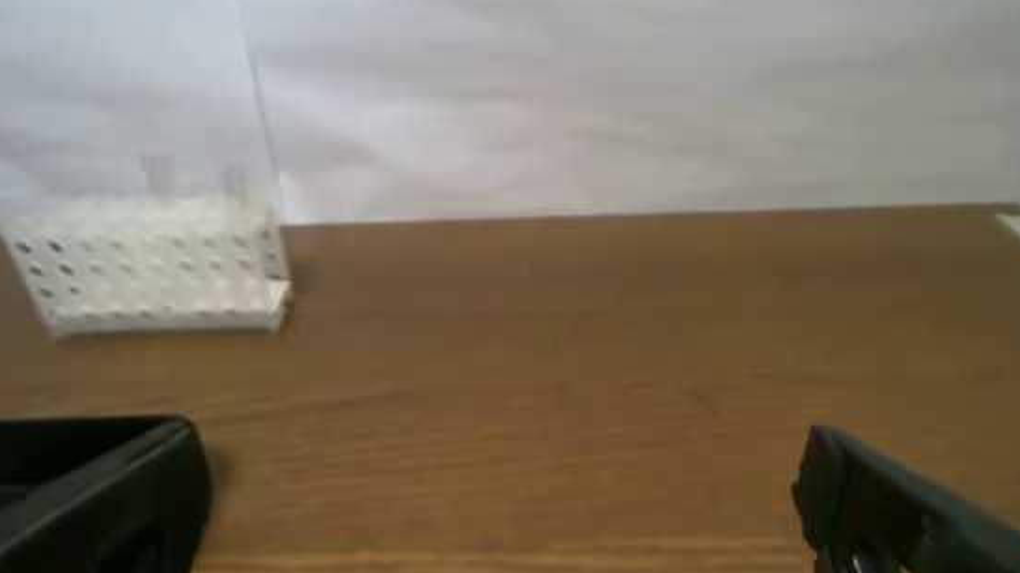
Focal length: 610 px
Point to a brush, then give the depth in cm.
brush not found
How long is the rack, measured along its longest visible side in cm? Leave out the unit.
18.1
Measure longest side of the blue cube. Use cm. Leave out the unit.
no blue cube in this image
